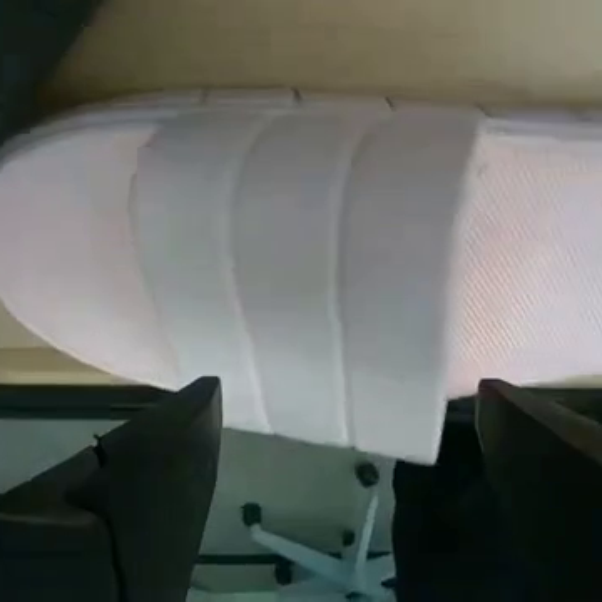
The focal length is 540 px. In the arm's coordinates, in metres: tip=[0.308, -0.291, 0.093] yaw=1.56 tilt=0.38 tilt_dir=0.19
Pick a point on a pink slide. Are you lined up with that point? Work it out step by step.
Pink slide: at (330, 268)
Spot straight below the gripper: (336, 315)
Gap right in the picture ≈ -0.001 m
Gap up in the picture ≈ 0.011 m
Picture right, in the arm's axes = (cos(yaw), sin(yaw)) = (cos(1.56), sin(1.56)) = (0.011, 1.000)
Picture up, in the arm's axes = (-sin(yaw), cos(yaw)) = (-1.000, 0.011)
Move = gap right * picture right + gap up * picture up = -0.001 * (0.011, 1.000) + 0.011 * (-1.000, 0.011) = (-0.011, -0.001) m
New position = tip + move = (0.308, -0.291) + (-0.011, -0.001) = (0.297, -0.292) m
Distance to move = sqrt((-0.011)^2 + (-0.001)^2) = 0.011 m
Lined up (within 0.02 m)? 0.011 < 0.02, so yes
